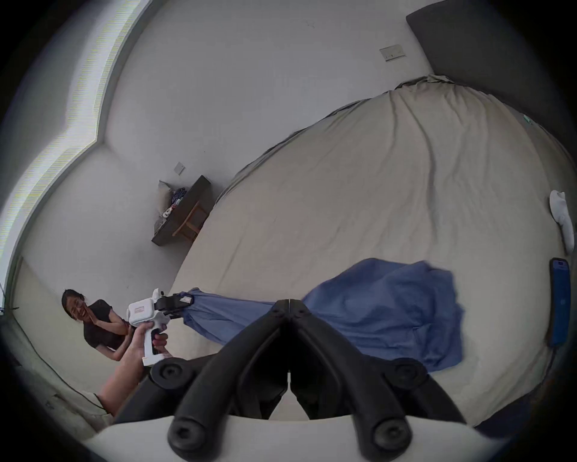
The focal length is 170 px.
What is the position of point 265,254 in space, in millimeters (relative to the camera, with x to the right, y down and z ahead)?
(-67, 67, 496)

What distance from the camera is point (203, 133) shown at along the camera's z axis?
4.057 ft

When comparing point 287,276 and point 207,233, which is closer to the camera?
point 287,276

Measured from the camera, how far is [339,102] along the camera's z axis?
0.949 meters

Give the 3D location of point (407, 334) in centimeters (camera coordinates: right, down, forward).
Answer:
(17.0, 14.6, 17.5)

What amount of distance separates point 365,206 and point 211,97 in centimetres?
140.7

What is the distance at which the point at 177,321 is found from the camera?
590mm

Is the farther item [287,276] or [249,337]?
[287,276]

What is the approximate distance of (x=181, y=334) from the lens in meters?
0.516

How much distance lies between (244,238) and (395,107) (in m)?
0.923

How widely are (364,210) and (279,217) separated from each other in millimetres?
292

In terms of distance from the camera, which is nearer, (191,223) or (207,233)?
(207,233)

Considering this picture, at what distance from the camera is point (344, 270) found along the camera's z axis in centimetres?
31.3

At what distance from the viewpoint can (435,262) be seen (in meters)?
0.207

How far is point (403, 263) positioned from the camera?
0.245 meters

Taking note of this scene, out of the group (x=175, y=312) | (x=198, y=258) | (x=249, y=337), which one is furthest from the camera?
(x=198, y=258)

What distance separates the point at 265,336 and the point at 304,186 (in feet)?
1.883

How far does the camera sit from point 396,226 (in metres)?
0.293

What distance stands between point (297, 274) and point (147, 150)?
2.147 meters

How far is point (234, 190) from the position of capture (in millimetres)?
1197

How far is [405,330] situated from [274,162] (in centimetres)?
103.0

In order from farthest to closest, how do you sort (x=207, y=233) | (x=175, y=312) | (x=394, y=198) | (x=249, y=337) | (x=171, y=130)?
(x=171, y=130)
(x=207, y=233)
(x=175, y=312)
(x=394, y=198)
(x=249, y=337)

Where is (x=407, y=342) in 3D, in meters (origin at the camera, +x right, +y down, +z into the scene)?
(0.167, 0.155, 0.166)
